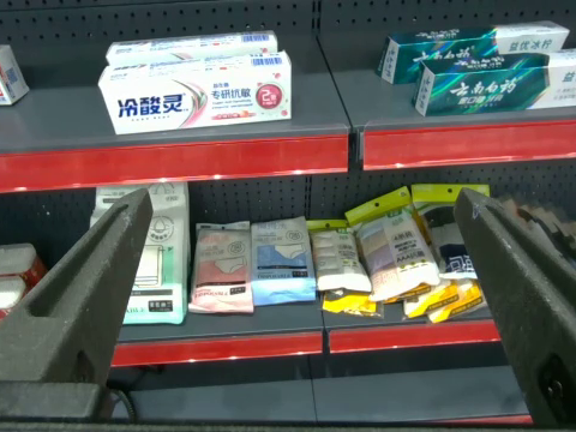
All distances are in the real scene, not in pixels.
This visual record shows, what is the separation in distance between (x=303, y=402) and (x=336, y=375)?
0.12m

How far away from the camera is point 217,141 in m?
0.40

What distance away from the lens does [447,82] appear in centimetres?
40.4

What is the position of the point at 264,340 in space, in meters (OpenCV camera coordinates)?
(-0.042, 0.219, 0.702)

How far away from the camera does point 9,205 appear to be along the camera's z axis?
0.79 meters

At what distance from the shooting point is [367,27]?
639mm

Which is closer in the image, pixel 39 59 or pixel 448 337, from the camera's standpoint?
pixel 39 59

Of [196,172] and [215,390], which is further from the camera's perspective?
[215,390]

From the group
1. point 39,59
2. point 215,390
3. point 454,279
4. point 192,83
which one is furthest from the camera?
point 215,390

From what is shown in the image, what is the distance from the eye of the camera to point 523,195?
899 millimetres

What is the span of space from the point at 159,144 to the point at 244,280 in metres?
0.40

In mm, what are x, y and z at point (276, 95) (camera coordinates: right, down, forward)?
(-12, -123, 403)

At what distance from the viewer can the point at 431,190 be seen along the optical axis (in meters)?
0.83

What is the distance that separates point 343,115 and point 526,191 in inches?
25.99

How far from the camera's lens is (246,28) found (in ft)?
2.03

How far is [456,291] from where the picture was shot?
0.69 metres

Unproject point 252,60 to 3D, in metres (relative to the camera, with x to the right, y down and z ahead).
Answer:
(-0.035, -0.155, 0.394)

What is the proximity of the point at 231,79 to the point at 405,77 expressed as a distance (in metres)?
0.22

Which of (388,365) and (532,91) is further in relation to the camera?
(388,365)

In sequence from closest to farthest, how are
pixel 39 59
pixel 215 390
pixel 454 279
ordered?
pixel 39 59, pixel 454 279, pixel 215 390

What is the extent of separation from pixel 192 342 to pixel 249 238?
9.08 inches

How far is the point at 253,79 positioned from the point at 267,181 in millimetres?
426

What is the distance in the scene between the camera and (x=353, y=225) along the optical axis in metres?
0.85
